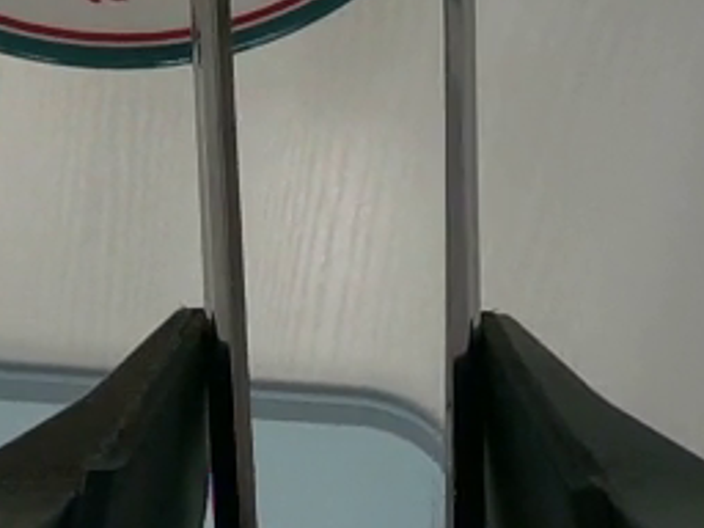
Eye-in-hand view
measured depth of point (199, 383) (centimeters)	12.8
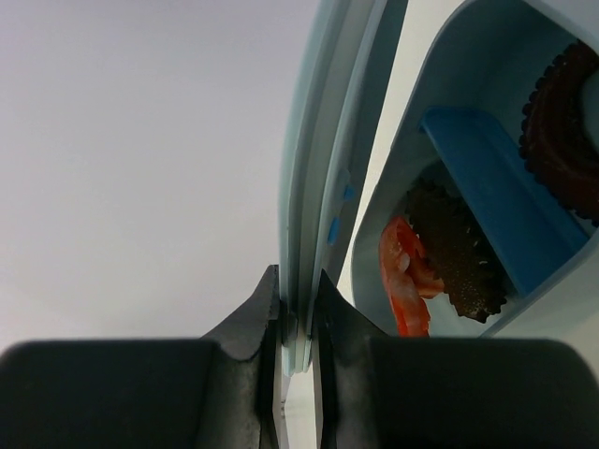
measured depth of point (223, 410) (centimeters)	4.6
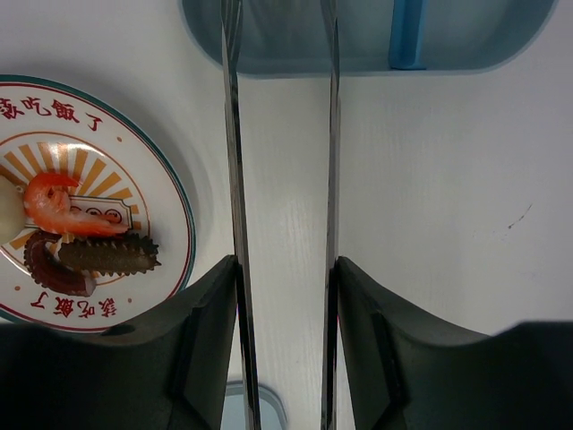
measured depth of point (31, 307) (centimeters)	28.0
